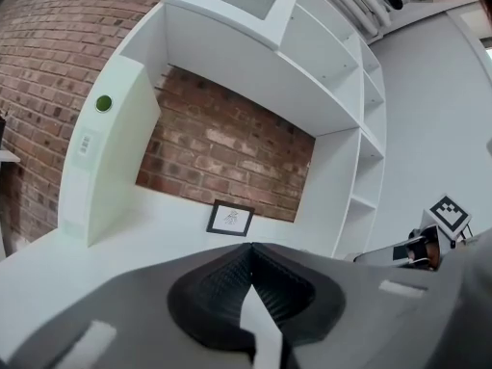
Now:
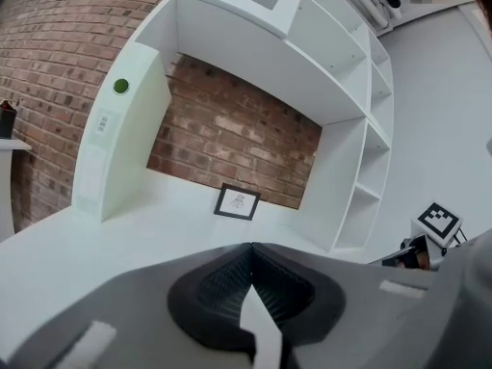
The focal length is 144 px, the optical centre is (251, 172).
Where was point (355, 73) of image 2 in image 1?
[348, 83]
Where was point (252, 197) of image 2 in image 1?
[246, 213]
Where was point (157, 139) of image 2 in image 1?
[146, 154]
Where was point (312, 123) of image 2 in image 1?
[305, 135]
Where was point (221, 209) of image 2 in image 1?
[214, 226]
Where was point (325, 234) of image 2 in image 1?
[323, 246]
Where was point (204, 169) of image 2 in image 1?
[196, 184]
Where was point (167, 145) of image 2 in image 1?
[156, 160]
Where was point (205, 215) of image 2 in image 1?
[197, 233]
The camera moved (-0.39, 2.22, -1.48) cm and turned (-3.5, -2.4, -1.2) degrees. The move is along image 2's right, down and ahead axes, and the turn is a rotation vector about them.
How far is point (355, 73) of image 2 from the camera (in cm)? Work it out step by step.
Same point in image 1: (348, 83)
Lens distortion: too large to triangulate
Depth ~ 50.1 cm
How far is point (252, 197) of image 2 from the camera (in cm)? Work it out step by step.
Same point in image 1: (246, 213)
Lens distortion: small
With the camera's turn undone = (246, 213) rotated by (3.5, 2.4, 1.2) degrees = (251, 204)
Shift in y = 204 - 197 = 7 px, too small to triangulate
Depth ~ 53.6 cm
